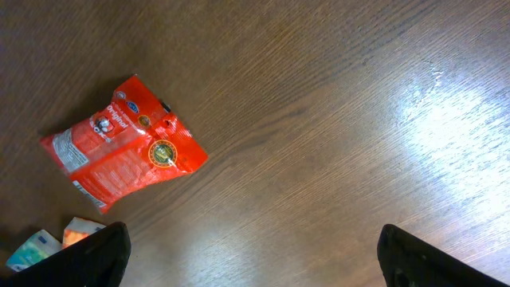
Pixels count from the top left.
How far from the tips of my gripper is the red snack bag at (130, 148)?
Approx. 20.3 cm.

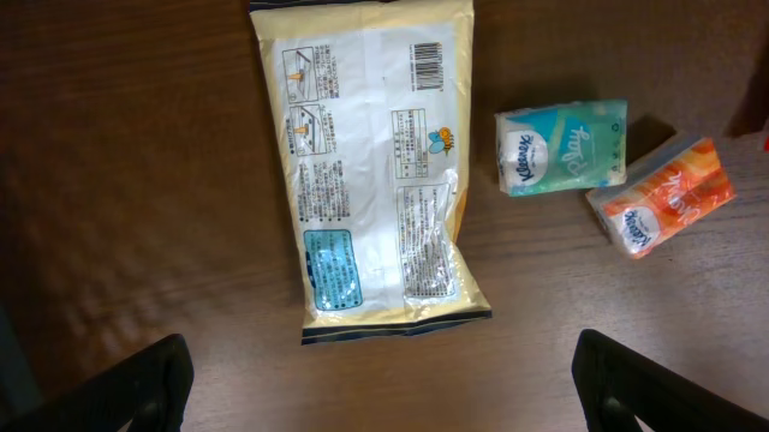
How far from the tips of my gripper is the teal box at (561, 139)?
Approx. 19.6 cm.

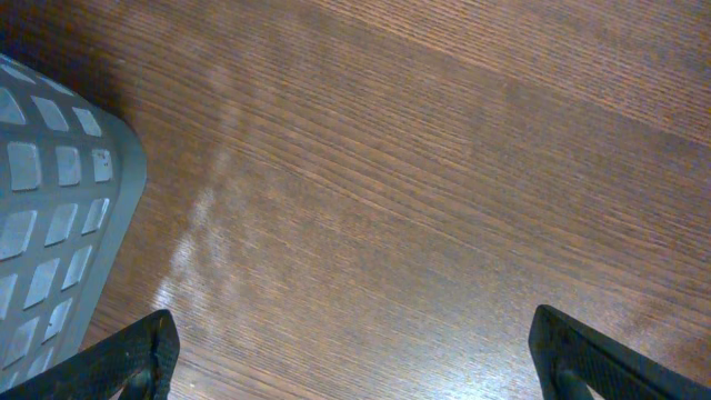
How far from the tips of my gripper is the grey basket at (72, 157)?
Approx. 17.1 cm.

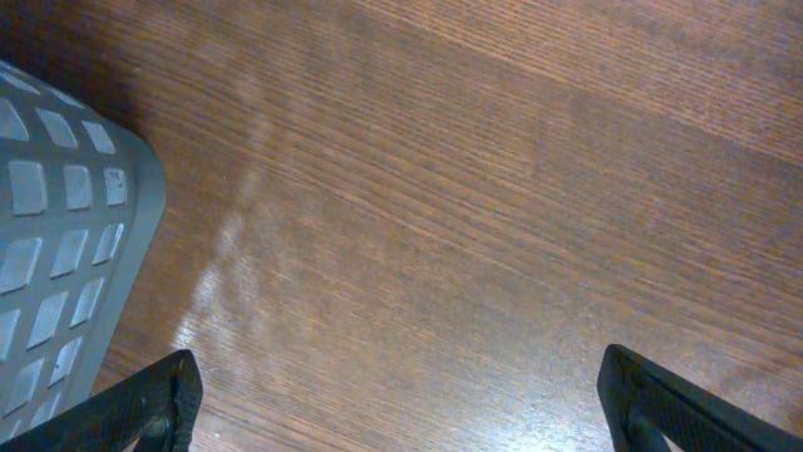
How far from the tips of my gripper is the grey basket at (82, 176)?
Approx. 17.1 cm.

